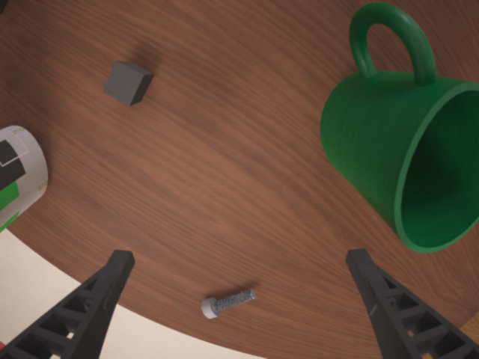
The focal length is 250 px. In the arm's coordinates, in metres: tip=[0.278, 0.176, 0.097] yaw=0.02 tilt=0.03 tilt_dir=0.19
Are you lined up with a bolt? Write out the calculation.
Bolt: at (215, 306)
Spot straight below the gripper: (236, 182)
Offset right in the picture ≈ -0.021 m
Offset up in the picture ≈ -0.117 m
Picture right, in the arm's axes = (cos(yaw), sin(yaw)) = (cos(0.02), sin(0.02)) = (1.000, 0.020)
Picture up, in the arm's axes = (-sin(yaw), cos(yaw)) = (-0.020, 1.000)
Move = offset right × picture right + offset up × picture up = -0.021 × (1.000, 0.020) + (-0.117) × (-0.020, 1.000) = (-0.019, -0.117) m
Goal = tip + move = (0.278, 0.176) + (-0.019, -0.117) = (0.259, 0.059) m
Length of the move = √((-0.019)² + (-0.117)²) = 0.119 m
Lined up (within 0.02 m)? 0.119 ≥ 0.02, so no
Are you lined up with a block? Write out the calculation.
Block: at (128, 82)
Spot straight below the gripper: (236, 182)
Offset right in the picture ≈ -0.058 m
Offset up in the picture ≈ 0.069 m
Picture right, in the arm's axes = (cos(yaw), sin(yaw)) = (cos(0.02), sin(0.02)) = (1.000, 0.020)
Picture up, in the arm's axes = (-sin(yaw), cos(yaw)) = (-0.020, 1.000)
Move = offset right × picture right + offset up × picture up = -0.058 × (1.000, 0.020) + 0.069 × (-0.020, 1.000) = (-0.059, 0.068) m
Goal = tip + move = (0.278, 0.176) + (-0.059, 0.068) = (0.219, 0.244) m
Length of the move = √((-0.059)² + 0.068²) = 0.090 m
Lined up (within 0.02 m)? 0.090 ≥ 0.02, so no
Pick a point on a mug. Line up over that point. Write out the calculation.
Mug: at (391, 130)
Spot straight below the gripper: (236, 182)
Offset right in the picture ≈ 0.056 m
Offset up in the picture ≈ 0.053 m
Picture right, in the arm's axes = (cos(yaw), sin(yaw)) = (cos(0.02), sin(0.02)) = (1.000, 0.020)
Picture up, in the arm's axes = (-sin(yaw), cos(yaw)) = (-0.020, 1.000)
Move = offset right × picture right + offset up × picture up = 0.056 × (1.000, 0.020) + 0.053 × (-0.020, 1.000) = (0.055, 0.054) m
Goal = tip + move = (0.278, 0.176) + (0.055, 0.054) = (0.333, 0.230) m
Length of the move = √(0.055² + 0.054²) = 0.077 m
Lined up before moving (within 0.02 m)? 0.077 ≥ 0.02, so no
